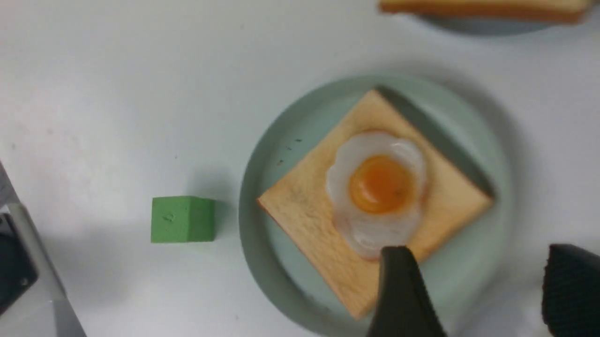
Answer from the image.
Prompt: The green cube — how wide is it in reality? Roughly is fine. Reply in plain English.
Response: I'd put it at 5 cm.

